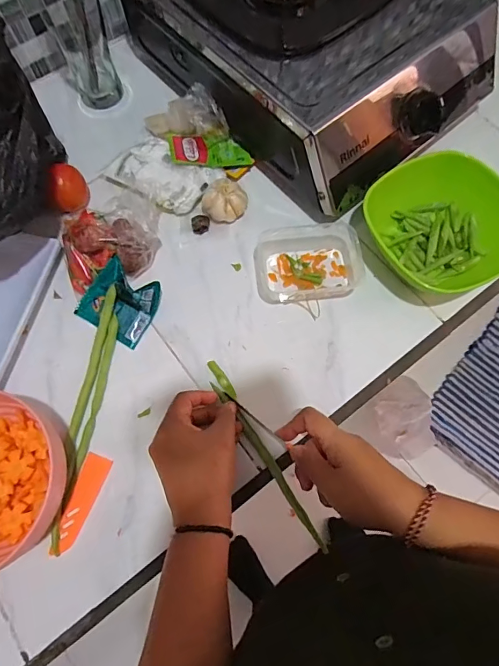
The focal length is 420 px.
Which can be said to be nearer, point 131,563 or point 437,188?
point 131,563

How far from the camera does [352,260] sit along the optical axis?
1.558ft

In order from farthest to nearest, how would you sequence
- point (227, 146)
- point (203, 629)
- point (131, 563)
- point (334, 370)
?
1. point (227, 146)
2. point (334, 370)
3. point (131, 563)
4. point (203, 629)

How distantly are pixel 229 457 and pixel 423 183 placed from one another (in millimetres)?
372

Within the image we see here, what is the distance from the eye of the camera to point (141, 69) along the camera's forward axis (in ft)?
1.909

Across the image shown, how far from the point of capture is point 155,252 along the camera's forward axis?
48.5 centimetres

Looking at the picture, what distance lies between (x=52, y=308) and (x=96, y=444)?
163 mm

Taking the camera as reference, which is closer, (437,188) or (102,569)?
(102,569)

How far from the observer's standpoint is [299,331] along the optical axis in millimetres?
452

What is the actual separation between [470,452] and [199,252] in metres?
1.047

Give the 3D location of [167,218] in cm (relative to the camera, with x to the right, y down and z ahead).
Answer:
(-9.7, -13.4, 50.1)

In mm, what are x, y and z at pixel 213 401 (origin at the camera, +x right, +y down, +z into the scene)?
(-35, 67, 415)

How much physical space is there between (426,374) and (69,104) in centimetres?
109.4

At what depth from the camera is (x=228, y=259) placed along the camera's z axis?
48.4 centimetres

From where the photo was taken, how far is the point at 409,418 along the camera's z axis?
994 mm

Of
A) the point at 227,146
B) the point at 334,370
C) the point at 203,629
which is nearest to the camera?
the point at 203,629

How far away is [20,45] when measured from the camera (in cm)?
54.3

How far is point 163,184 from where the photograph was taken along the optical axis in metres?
0.496

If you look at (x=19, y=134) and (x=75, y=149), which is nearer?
(x=19, y=134)

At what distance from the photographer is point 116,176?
504 mm

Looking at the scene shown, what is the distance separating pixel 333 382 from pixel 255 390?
0.080 m

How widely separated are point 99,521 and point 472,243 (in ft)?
1.559

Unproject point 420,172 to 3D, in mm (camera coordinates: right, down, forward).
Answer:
(193, -181, 480)
